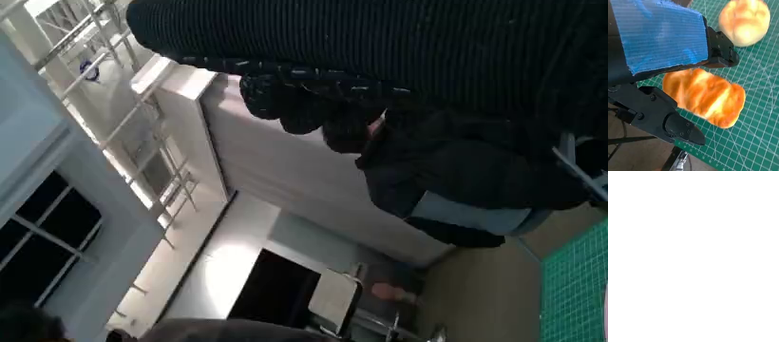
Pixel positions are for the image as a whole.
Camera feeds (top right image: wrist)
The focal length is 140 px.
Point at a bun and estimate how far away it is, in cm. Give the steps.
Position in the image: (744, 21)
Edge pixels: (718, 23), (769, 23)
Span in pixels = 769 - 718 = 51 px
Physical span ≈ 7.6 cm
Distance = focal length * physical span / span in pixels = 140 * 7.6 / 51 = 20.9 cm
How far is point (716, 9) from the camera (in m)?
0.271
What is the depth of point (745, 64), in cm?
21.9
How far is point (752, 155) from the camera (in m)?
0.174
